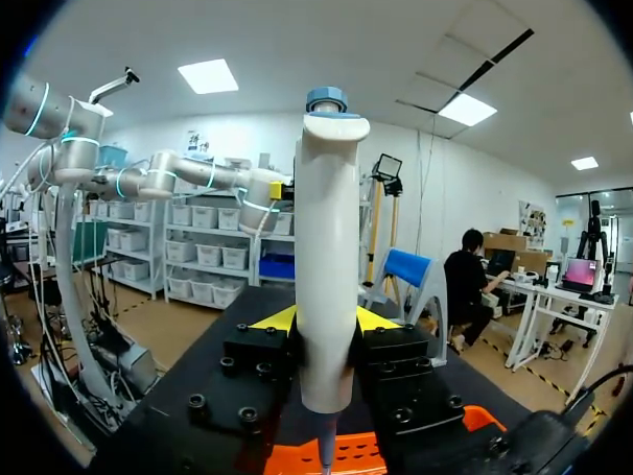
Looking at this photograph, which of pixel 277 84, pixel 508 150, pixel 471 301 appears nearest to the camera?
pixel 471 301

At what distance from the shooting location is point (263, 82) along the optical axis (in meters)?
1.990

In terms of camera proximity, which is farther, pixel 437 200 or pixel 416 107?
pixel 437 200

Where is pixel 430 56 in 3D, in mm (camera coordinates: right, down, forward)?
(970, -1561, 1226)

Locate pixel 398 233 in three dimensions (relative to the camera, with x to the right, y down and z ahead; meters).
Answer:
(1.074, -0.051, 2.760)

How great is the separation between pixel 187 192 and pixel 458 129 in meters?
3.641

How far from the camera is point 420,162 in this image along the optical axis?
9.011 feet

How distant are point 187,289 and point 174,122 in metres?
2.548

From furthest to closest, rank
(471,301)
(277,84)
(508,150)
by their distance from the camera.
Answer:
(508,150) > (277,84) > (471,301)

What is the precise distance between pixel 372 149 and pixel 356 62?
1.316m

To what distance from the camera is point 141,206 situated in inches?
82.93

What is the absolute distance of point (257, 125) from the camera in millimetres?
2671

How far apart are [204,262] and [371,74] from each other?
2.673 meters

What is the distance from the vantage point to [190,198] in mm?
2590

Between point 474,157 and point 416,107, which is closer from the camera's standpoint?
point 416,107

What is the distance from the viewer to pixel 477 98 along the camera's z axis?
1560mm

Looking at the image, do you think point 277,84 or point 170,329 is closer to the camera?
point 170,329

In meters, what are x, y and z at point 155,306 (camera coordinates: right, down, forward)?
(-1.900, 0.822, 1.986)

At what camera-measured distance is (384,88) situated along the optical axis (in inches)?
74.89

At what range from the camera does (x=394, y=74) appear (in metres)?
1.631

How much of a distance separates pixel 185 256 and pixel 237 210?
847 millimetres

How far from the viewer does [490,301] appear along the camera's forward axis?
2219 mm

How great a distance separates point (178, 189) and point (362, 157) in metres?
2.350
